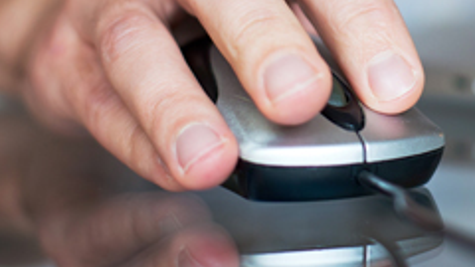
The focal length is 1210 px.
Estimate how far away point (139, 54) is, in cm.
38.0
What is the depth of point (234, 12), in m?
0.36
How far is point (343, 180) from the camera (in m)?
0.34
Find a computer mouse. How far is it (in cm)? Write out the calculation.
Pixel: (315, 141)
Edge pixels: (187, 62), (434, 171)
Span in pixels = sqrt((434 - 187)^2 + (171 - 62)^2) = 270 px
Actual span: about 7.6 cm
Depth = focal length * actual span / span in pixels = 1210 * 7.6 / 270 = 34.1 cm
